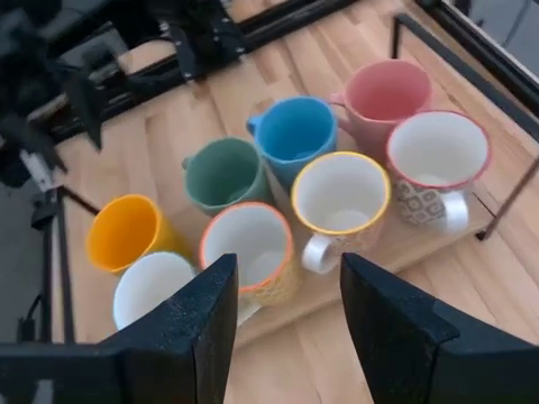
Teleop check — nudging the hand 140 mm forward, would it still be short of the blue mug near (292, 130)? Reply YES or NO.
YES
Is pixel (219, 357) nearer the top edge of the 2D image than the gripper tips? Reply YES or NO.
NO
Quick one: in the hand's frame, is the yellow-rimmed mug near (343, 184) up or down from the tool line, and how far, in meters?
Down 0.051 m
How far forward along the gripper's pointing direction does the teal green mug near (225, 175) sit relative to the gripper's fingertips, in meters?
0.324 m
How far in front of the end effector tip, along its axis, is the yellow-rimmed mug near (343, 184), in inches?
9.7 in
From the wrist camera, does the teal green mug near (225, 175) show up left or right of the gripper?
Left
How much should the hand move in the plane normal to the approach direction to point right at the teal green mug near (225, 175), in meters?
Left 0.053 m / down 0.064 m
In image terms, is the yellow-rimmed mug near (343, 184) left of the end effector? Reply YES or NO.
NO
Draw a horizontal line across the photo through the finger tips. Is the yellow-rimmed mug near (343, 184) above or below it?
Above
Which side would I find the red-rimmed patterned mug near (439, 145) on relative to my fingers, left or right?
Right
